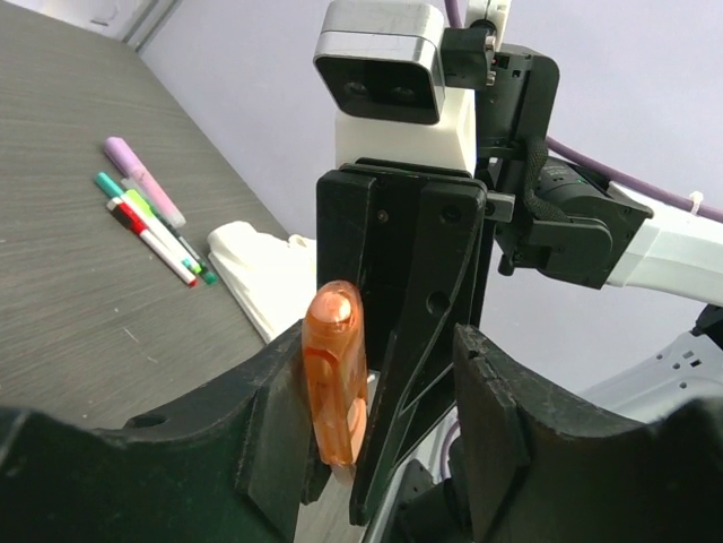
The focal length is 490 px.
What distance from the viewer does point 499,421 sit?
7.9 centimetres

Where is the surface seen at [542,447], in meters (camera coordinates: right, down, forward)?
(0.022, 0.021, 0.058)

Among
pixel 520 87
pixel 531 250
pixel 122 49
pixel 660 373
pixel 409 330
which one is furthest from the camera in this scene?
pixel 122 49

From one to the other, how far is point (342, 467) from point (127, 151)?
19.14 inches

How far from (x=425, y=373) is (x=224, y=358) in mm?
321

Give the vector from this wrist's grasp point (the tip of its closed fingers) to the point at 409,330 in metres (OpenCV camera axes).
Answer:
(0.010, 0.003, 0.029)

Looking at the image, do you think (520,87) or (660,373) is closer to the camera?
(520,87)

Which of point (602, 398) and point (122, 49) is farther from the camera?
point (122, 49)

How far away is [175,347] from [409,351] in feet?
1.02

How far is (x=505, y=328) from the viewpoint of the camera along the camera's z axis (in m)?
0.73

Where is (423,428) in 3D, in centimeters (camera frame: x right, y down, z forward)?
(2.6, 6.6, 20.3)

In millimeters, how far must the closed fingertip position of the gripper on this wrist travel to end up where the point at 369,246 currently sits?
51

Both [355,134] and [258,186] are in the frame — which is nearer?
[355,134]

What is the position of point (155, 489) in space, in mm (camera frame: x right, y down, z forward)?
(-22, 23, 53)

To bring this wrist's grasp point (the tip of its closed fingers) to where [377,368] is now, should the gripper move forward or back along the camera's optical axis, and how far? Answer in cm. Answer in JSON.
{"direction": "forward", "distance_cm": 5.4}

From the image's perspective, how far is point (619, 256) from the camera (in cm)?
27.8

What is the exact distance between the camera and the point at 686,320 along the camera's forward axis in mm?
652

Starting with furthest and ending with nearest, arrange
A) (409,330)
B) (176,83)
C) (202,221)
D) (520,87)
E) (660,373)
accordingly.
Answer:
(176,83) > (202,221) > (660,373) > (520,87) > (409,330)

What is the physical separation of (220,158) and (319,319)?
684 millimetres

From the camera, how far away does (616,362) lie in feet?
2.27

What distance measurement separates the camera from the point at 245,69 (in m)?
0.76

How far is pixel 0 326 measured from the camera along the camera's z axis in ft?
1.08

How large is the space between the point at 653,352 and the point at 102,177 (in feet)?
2.39

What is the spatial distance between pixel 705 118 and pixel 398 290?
62.3 cm

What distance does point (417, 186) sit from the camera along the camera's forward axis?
0.18 meters

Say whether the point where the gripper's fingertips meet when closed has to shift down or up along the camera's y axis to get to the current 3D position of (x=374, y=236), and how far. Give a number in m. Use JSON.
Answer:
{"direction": "up", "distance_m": 0.032}

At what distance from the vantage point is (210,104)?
0.79m
